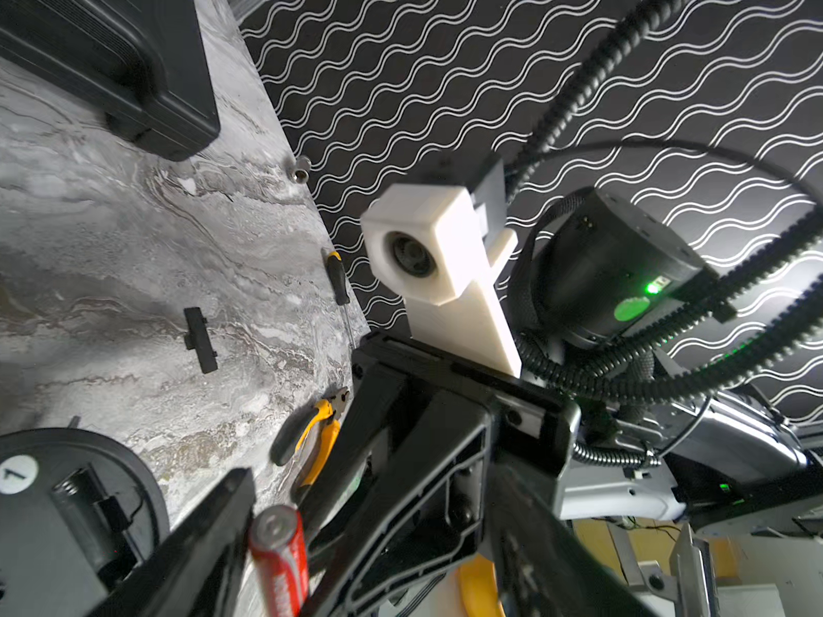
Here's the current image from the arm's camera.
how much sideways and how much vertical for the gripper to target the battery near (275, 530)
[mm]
The lateral and vertical move bringing the gripper in line with the battery is 24mm left and 1mm down.
